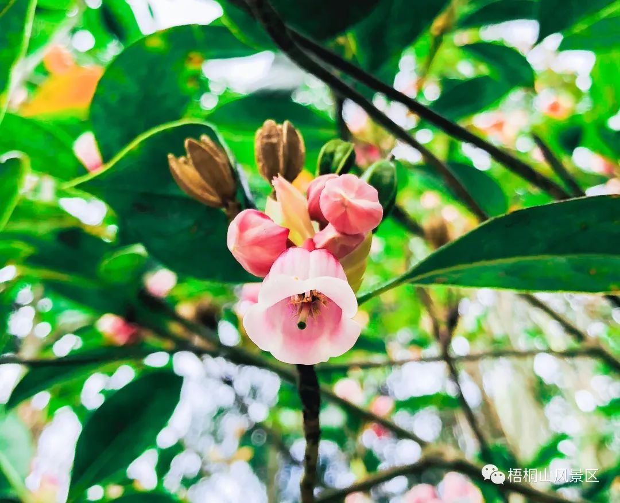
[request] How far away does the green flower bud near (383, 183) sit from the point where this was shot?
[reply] Depth: 10.8 centimeters.
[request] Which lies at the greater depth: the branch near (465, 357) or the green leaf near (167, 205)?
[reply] The branch.
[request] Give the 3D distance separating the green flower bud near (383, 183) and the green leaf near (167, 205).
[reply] I get 3.4 centimeters.
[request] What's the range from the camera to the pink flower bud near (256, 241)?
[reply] It's 9.5 centimeters away.
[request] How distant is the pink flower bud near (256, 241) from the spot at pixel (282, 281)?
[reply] Roughly 0.7 centimeters.
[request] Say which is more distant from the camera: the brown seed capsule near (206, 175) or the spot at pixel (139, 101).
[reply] The spot at pixel (139, 101), I'd say.
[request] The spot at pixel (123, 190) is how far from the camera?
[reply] 11.4 centimeters.
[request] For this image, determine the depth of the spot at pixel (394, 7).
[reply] The spot at pixel (394, 7) sits about 12.7 centimeters away.
